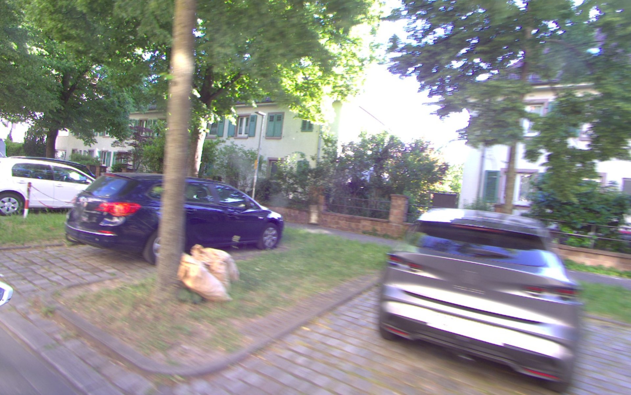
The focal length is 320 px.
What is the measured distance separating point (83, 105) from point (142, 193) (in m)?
17.5

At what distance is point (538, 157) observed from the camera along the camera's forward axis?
8141 mm

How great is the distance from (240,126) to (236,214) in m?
16.6

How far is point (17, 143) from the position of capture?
109 ft

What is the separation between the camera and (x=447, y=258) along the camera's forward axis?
276 cm

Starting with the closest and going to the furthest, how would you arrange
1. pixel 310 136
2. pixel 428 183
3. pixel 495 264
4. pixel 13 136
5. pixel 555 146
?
pixel 495 264
pixel 555 146
pixel 428 183
pixel 310 136
pixel 13 136

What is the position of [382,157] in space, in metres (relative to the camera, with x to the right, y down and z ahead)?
(3.43, -2.44, 17.02)

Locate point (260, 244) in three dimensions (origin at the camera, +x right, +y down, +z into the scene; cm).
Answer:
(-130, 84, 750)

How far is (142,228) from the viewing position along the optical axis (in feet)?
16.7

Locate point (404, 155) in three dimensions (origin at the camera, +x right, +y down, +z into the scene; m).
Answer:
(4.86, -2.75, 18.11)

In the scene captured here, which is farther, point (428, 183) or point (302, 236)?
point (428, 183)

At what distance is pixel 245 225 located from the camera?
693cm

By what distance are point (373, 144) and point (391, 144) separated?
1.12 meters

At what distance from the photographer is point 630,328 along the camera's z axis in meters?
4.74

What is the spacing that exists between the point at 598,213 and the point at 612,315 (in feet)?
18.9

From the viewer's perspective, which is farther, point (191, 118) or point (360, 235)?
point (360, 235)

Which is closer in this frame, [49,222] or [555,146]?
[49,222]

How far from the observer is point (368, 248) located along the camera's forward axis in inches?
330

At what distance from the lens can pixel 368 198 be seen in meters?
16.6

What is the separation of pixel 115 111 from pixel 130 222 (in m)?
17.4

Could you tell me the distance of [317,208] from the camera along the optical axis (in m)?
13.3

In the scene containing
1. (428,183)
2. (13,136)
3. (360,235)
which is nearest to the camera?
(360,235)

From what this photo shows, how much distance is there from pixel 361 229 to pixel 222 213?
7.18 meters
